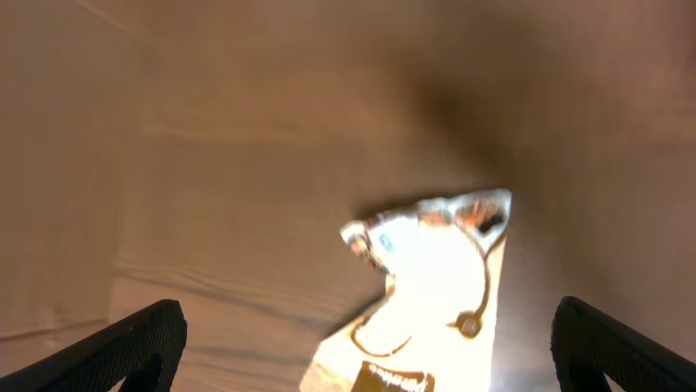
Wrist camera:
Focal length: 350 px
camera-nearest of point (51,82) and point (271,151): Point (271,151)
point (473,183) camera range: 33.2 centimeters
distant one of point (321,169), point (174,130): Point (174,130)
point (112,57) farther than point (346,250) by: 13.8 centimeters
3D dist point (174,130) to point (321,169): 22.1 centimeters
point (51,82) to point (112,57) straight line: 8.9 centimeters
